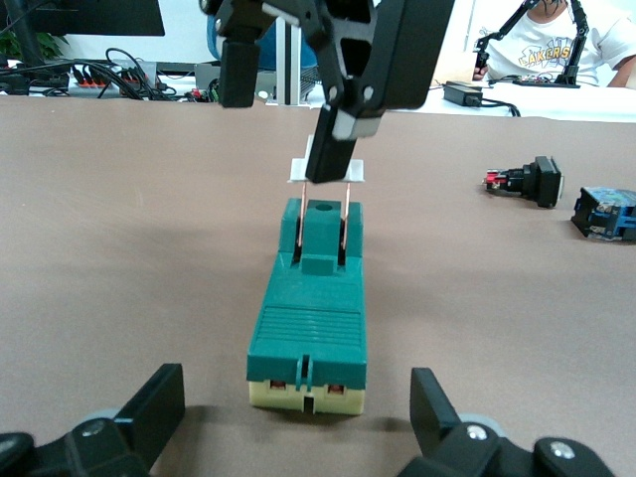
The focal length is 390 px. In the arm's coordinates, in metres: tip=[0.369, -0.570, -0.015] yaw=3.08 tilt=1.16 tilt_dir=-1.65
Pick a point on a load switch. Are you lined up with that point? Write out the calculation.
Load switch: pixel (307, 318)
Going straight down, the gripper lands at: (296, 388)
Gap right in the image ≈ 0.004 m
Gap up in the image ≈ 0.003 m
Image right, in the arm's axes = (cos(yaw), sin(yaw)) = (cos(3.08), sin(3.08)) = (-0.998, 0.062)
Image up, in the arm's axes = (-sin(yaw), cos(yaw)) = (-0.062, -0.998)
Move = gap right × image right + gap up × image up = 0.004 × (-0.998, 0.062) + 0.003 × (-0.062, -0.998) = (-0.004, -0.003) m
New position = tip + move = (0.369, -0.570) + (-0.004, -0.003) = (0.365, -0.573) m
Length of the move = √((-0.004)² + (-0.003)²) = 0.005 m
Lined up (within 0.02 m)? 0.005 < 0.02, so yes
